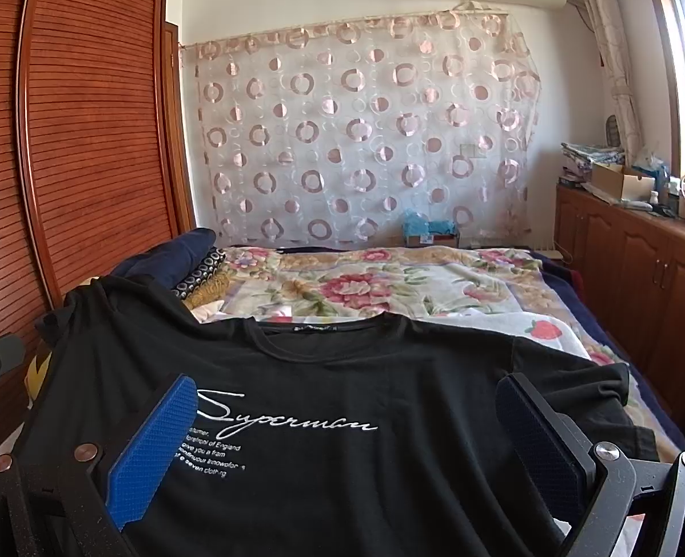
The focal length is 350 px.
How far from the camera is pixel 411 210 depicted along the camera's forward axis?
7.021 ft

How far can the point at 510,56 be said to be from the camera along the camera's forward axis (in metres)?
1.644

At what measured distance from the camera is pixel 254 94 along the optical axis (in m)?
2.030

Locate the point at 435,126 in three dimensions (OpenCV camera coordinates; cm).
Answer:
(54.7, -89.7, 192.1)

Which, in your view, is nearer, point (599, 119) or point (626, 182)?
point (626, 182)

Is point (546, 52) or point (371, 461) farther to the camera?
point (546, 52)

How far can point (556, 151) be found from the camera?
1.810 metres

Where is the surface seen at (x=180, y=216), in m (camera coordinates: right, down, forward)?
(-0.734, -0.282, 1.482)

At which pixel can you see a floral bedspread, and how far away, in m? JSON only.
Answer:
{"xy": [378, 287], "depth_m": 1.187}

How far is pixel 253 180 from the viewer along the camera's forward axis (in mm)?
2264

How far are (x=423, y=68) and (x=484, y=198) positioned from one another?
2.867 feet

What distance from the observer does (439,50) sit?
173.4 centimetres

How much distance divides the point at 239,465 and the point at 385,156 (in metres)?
2.018

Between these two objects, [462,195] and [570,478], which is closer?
[570,478]

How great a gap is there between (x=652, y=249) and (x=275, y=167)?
2129mm

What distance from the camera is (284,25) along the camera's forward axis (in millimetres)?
1837

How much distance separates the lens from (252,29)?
1871 millimetres

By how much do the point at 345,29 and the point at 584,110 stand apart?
5.175 feet
